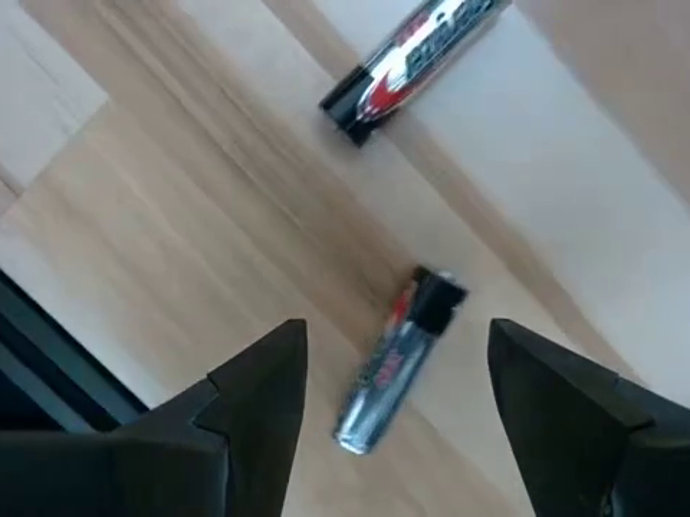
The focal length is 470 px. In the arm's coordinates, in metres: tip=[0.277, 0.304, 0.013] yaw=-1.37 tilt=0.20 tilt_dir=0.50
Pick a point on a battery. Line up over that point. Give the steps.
Battery: at (398, 364)
Where the gripper would land: (396, 330)
Offset right in the picture ≈ 0.000 m
Offset up in the picture ≈ -0.009 m
Picture right, in the arm's axes = (cos(yaw), sin(yaw)) = (cos(-1.37), sin(-1.37)) = (0.199, -0.980)
Picture up, in the arm's axes = (-sin(yaw), cos(yaw)) = (0.980, 0.199)
Move = offset right · picture right + offset up · picture up = 0.000 · (0.199, -0.980) + (-0.009) · (0.980, 0.199) = (-0.009, -0.002) m
Target = tip + move = (0.277, 0.304) + (-0.009, -0.002) = (0.268, 0.302) m
Length of the move = √((-0.009)² + (-0.002)²) = 0.009 m
Already lined up (within 0.02 m)? 0.009 < 0.02, so yes
